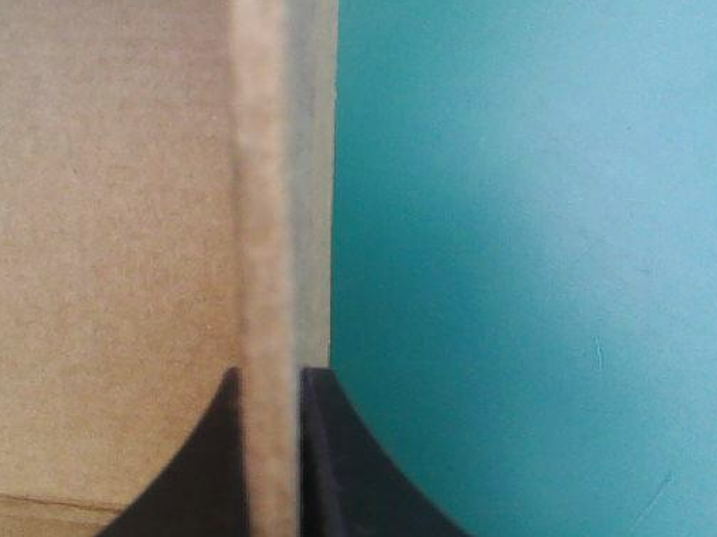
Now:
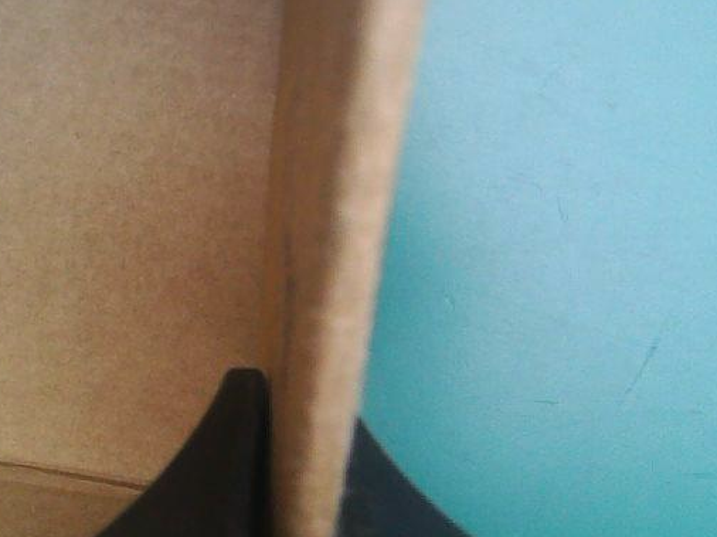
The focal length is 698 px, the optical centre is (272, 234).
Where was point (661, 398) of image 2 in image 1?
[657, 515]
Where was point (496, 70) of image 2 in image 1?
[544, 227]
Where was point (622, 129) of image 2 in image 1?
[641, 285]
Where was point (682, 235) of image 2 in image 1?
[685, 379]
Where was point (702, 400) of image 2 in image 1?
[693, 524]
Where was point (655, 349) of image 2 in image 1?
[655, 470]
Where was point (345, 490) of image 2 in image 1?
on the gripper
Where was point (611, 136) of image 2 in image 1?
[631, 290]
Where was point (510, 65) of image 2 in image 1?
[555, 225]
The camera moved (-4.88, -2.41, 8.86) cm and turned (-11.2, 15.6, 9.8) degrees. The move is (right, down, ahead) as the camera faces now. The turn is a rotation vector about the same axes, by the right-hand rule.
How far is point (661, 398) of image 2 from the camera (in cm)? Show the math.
In image 1: (657, 515)
Lens distortion: small
With the camera's turn undone = (657, 515) rotated by (11.2, -15.6, -9.8) degrees = (450, 302)
Parallax in x = 450 - 661 = -211 px
Pixels from centre = 450 - 272 = 178 px
Depth = (focal length * move right - pixels from centre * move ahead) / parallax = (698 * (-4.88) - 178 * 8.86) / (-211) = (-3406.24 - 1577.08) / (-211) = -4983.32 / (-211) = 23.6 cm
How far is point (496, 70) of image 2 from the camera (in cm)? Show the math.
In image 1: (544, 227)
Lens distortion: small
With the camera's turn undone = (544, 227) rotated by (11.2, -15.6, -9.8) degrees = (330, 64)
Parallax in x = 330 - 496 = -166 px
Pixels from centre = 330 - 272 = 58 px
Depth = (focal length * move right - pixels from centre * move ahead) / parallax = (698 * (-4.88) - 58 * 8.86) / (-166) = (-3406.24 - 513.88) / (-166) = -3920.12 / (-166) = 23.6 cm
